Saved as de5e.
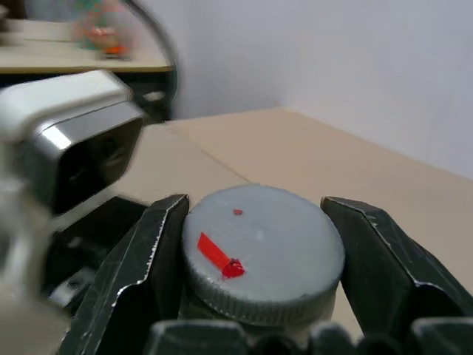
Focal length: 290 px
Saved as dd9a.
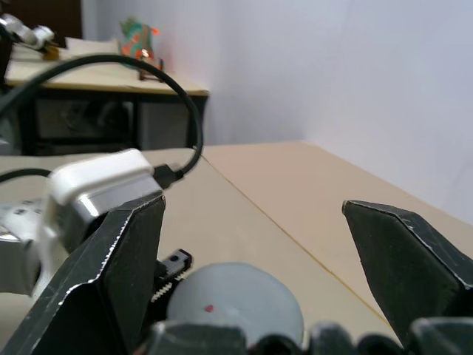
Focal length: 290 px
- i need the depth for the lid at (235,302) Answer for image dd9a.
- Approximately 4.4 in.
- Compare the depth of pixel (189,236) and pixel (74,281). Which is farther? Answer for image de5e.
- Farther: pixel (74,281)
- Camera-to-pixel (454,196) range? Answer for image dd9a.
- 22.6 in from the camera.
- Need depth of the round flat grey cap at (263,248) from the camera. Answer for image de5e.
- The camera is 3.1 in from the round flat grey cap at (263,248).
